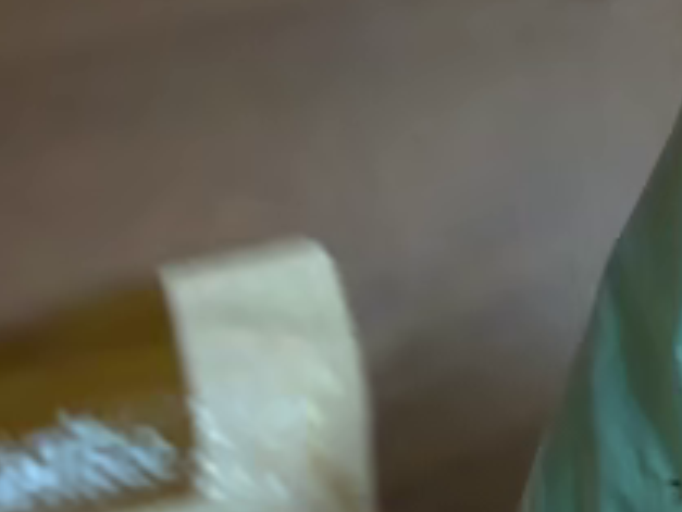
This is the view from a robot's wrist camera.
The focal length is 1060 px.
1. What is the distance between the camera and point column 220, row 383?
29.0 cm
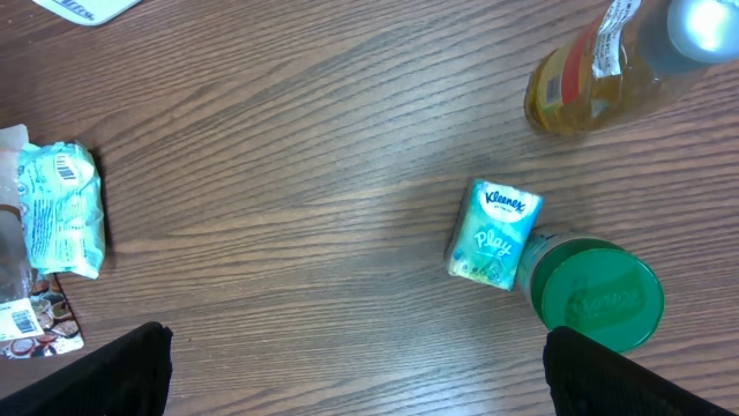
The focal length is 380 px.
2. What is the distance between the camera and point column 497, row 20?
27.8 cm
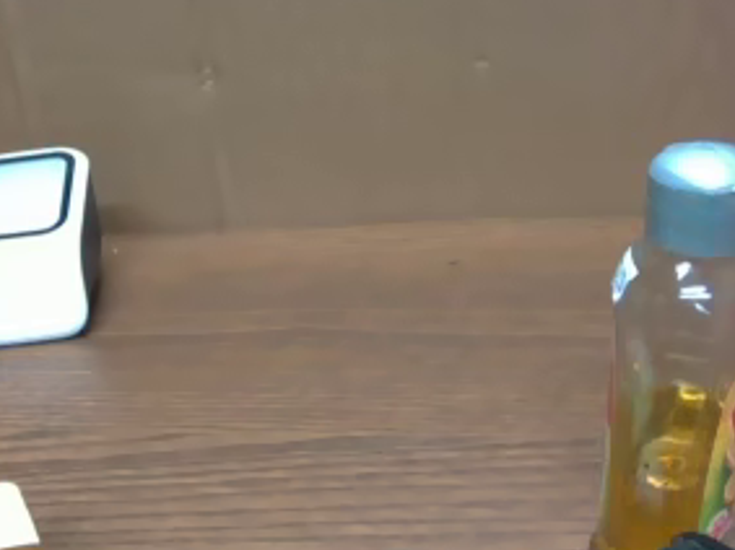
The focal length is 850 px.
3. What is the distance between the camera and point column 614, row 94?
58.3 cm
